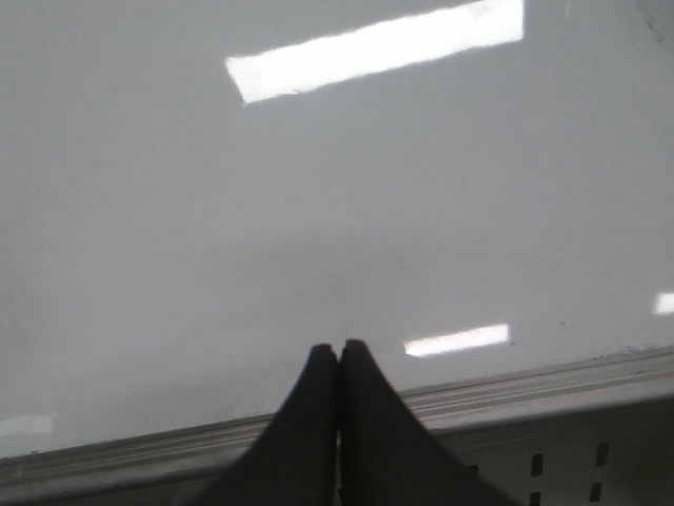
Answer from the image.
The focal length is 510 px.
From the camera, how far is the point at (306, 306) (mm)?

around 237 mm

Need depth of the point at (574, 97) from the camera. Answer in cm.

around 24.5 cm

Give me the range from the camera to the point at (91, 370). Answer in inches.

around 9.3 in

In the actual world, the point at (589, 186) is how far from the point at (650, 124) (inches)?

around 1.7 in

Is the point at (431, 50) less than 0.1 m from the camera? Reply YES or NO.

NO

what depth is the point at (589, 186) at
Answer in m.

around 0.238 m

